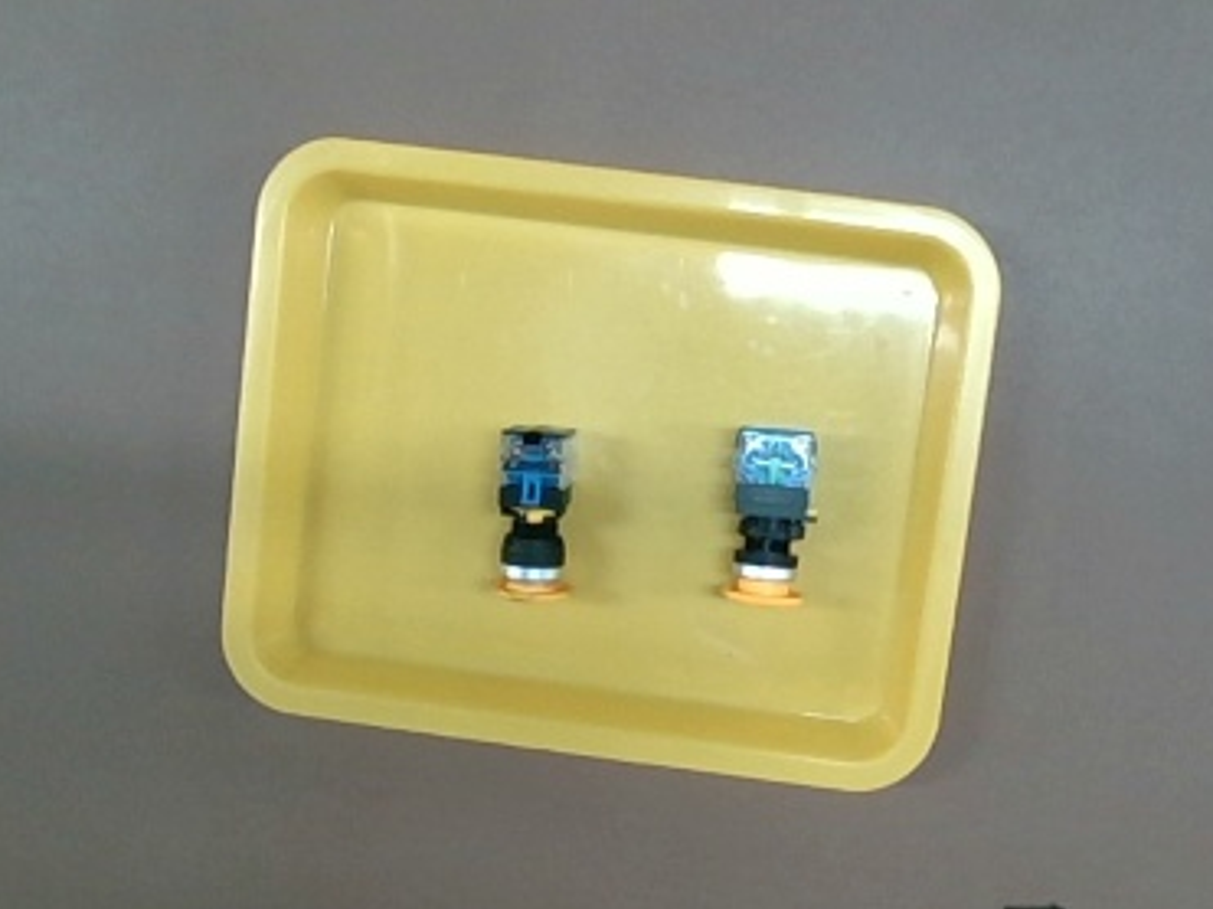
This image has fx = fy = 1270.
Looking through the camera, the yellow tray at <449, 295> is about 0.59 m away.
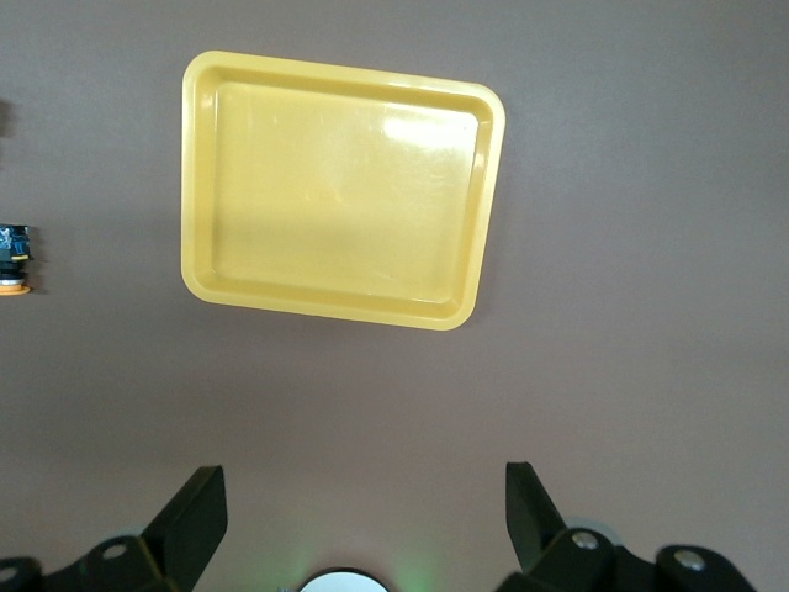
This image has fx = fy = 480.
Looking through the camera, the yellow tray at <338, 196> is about 0.53 m away.
